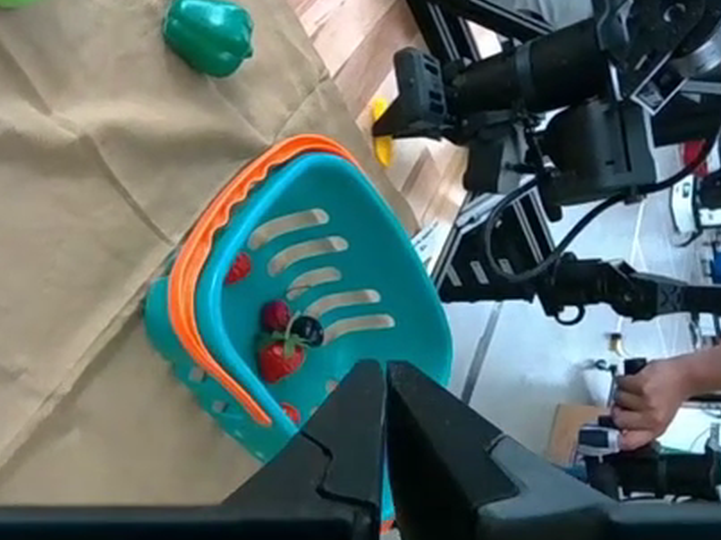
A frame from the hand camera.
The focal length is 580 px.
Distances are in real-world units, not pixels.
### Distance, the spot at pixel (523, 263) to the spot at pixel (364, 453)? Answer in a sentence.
The estimated distance from the spot at pixel (364, 453) to the spot at pixel (523, 263) is 78.4 cm.

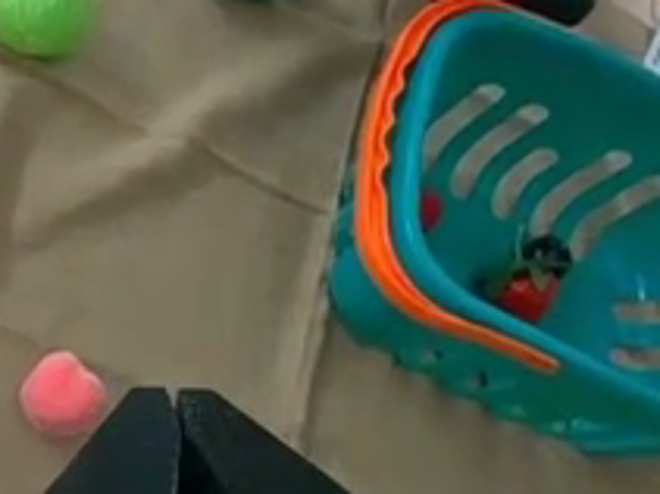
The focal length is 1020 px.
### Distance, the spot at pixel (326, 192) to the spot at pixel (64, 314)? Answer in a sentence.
The estimated distance from the spot at pixel (64, 314) to the spot at pixel (326, 192) is 15.7 cm.

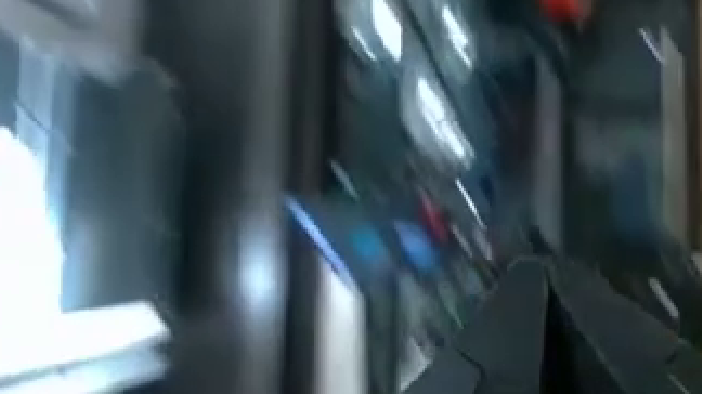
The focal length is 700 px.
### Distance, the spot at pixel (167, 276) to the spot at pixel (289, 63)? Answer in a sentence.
The estimated distance from the spot at pixel (289, 63) to the spot at pixel (167, 276) is 105.0 cm.

